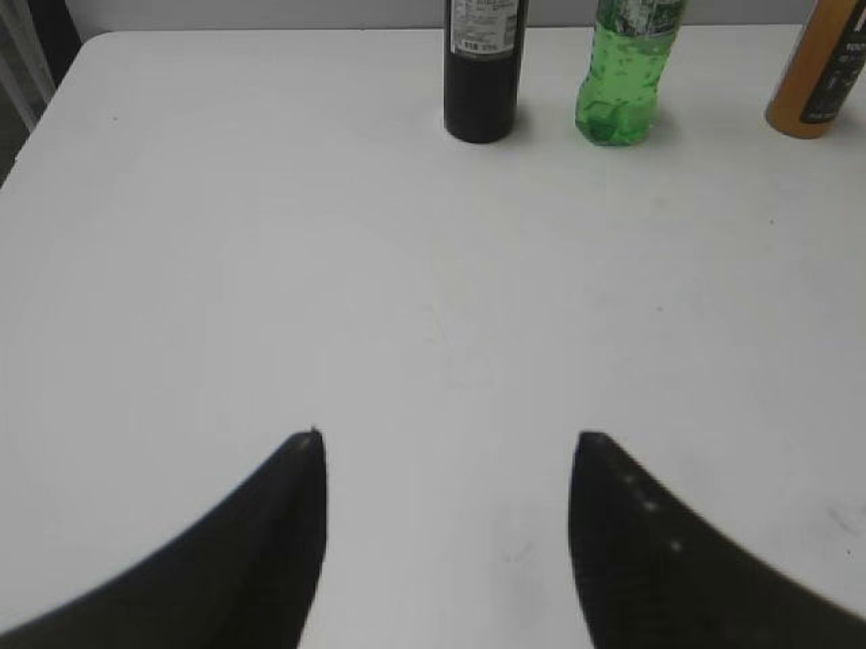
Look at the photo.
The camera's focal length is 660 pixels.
Aiming the tool tip at the wine bottle at pixel (482,66) without moving forward requires 0.031 m right and 0.058 m up.
The arm brings its fingertips to the green bottle at pixel (625,75) by translating the gripper 0.136 m right, 0.052 m up and 0.418 m forward.
The forward distance from the fingertips along the gripper's pointing direction to the wine bottle at pixel (482,66) is 0.414 m.
